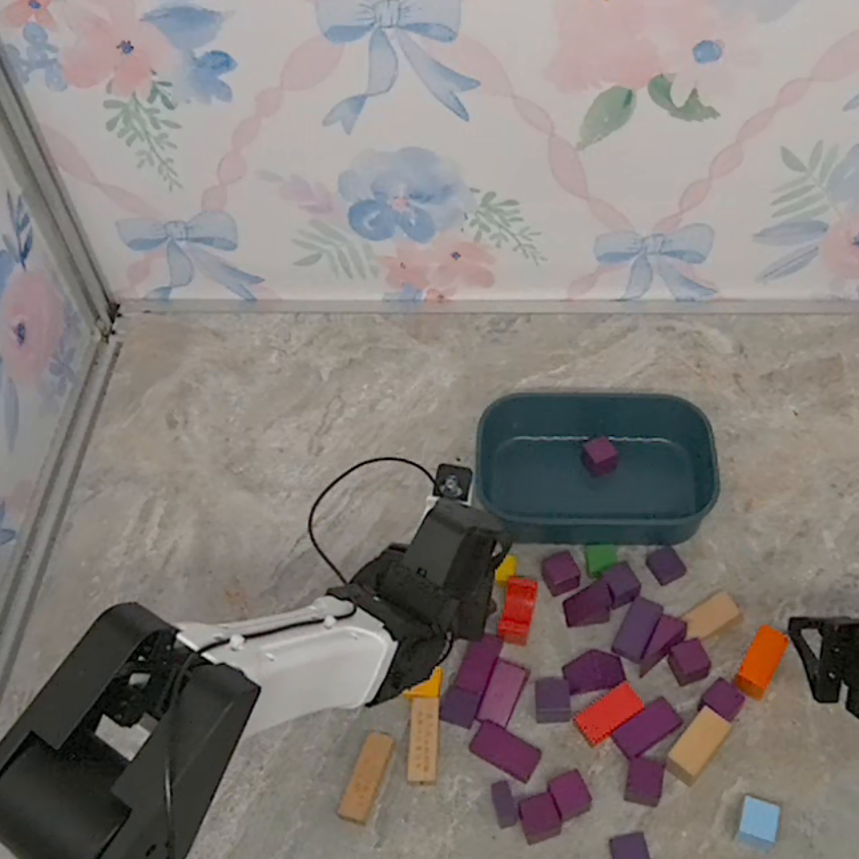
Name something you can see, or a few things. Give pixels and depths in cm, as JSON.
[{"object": "purple cube front cluster", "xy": [571, 793], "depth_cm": 84.3}, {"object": "purple brick beside red", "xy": [640, 736], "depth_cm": 89.5}, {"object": "red rectangular brick", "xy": [599, 721], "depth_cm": 89.9}, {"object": "purple cube", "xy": [540, 818], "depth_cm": 83.9}, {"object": "natural wood brick", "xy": [718, 613], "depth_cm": 96.3}, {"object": "natural wood brick", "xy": [701, 741], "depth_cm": 87.4}]
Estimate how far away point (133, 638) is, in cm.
49.6
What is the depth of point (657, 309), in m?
1.25
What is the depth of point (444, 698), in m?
0.91
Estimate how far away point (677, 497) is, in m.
1.05
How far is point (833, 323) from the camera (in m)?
1.22
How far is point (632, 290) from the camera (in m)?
1.25
